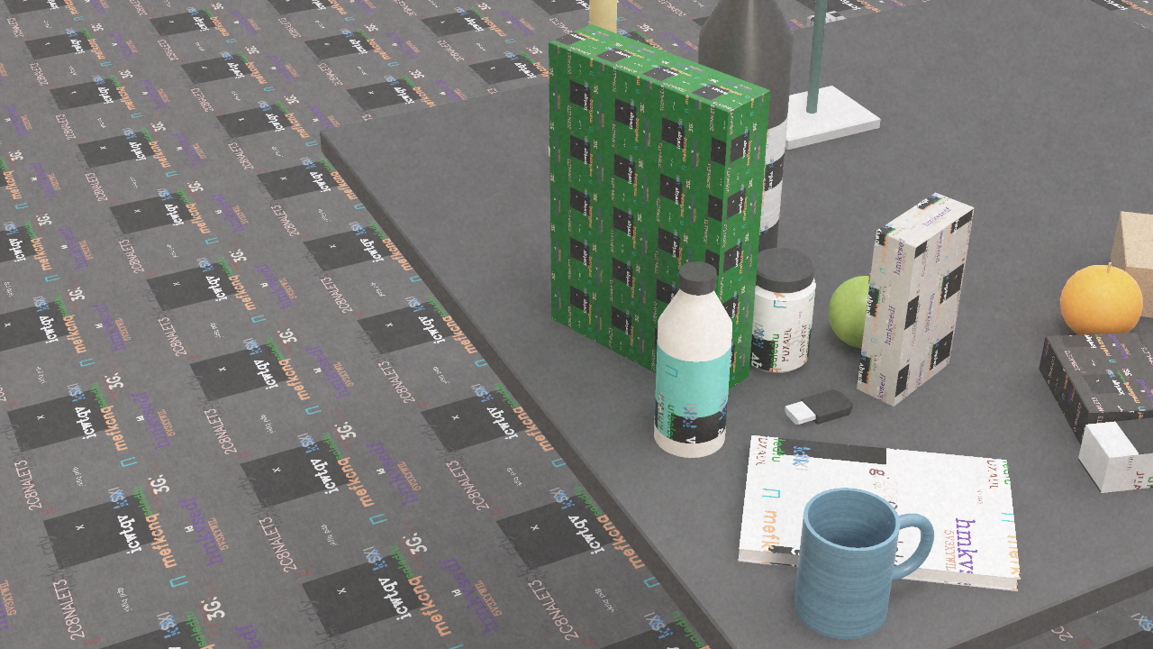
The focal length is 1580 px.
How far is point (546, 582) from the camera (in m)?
2.235
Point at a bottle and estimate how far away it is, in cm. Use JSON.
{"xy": [693, 366], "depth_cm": 126.4}
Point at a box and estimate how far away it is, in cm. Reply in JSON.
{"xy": [913, 297], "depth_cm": 131.8}
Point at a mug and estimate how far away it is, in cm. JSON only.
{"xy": [849, 575], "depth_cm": 110.7}
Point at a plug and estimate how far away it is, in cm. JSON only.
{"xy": [820, 407], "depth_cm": 135.7}
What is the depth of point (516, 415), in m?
2.562
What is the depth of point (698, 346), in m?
1.253
